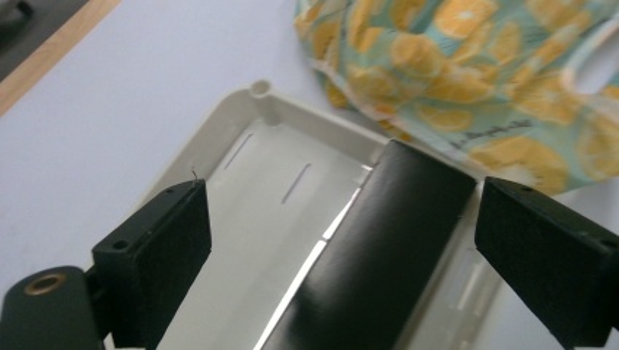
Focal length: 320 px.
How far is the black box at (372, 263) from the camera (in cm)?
14.3
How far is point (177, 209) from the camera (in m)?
0.078
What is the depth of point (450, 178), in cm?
15.7
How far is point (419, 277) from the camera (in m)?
0.142
